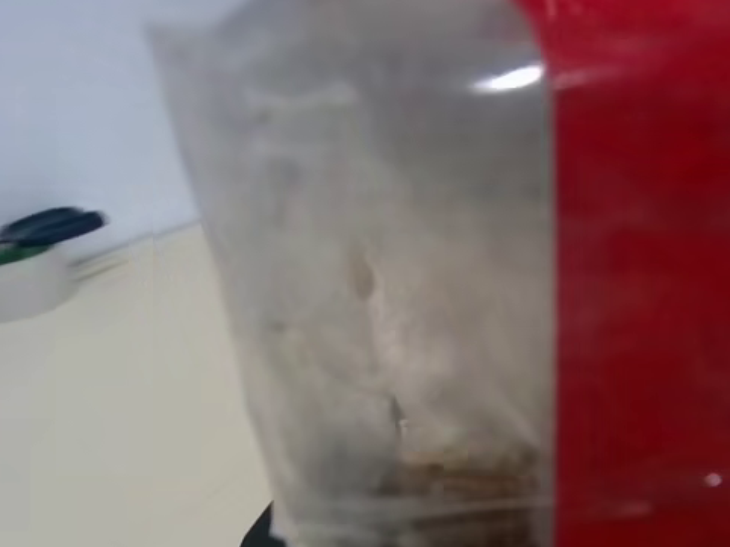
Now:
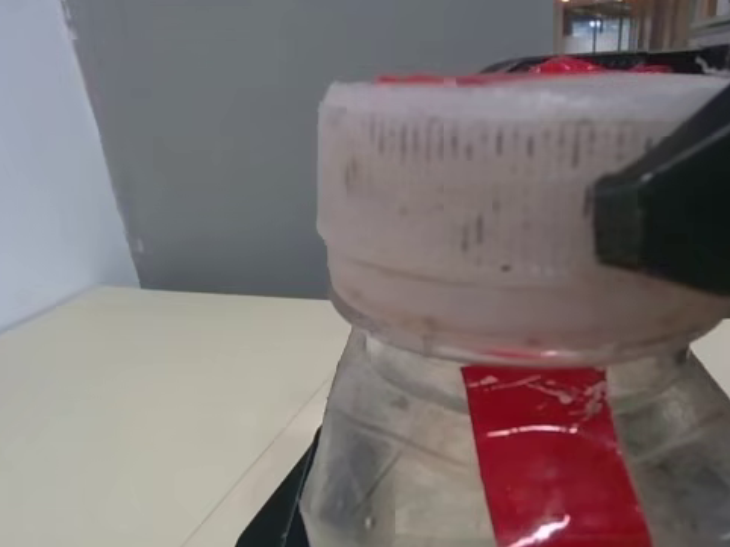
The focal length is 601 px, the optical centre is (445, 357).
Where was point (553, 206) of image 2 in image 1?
out of view
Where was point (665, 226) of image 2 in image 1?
out of view
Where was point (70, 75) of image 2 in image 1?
out of view
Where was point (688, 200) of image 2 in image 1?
out of view
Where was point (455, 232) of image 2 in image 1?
out of view
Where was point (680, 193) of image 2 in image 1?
out of view
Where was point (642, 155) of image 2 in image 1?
out of view
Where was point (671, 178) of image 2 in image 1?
moved
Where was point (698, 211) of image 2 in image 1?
out of view
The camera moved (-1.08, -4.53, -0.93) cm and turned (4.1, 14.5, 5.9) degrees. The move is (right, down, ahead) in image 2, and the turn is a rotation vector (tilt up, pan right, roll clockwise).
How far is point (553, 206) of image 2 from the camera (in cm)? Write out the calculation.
Match in image 1: out of view, so can't triangulate
Depth ~ 5.6 cm
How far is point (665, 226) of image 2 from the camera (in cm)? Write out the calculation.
Match in image 1: out of view, so can't triangulate
Depth ~ 5.2 cm
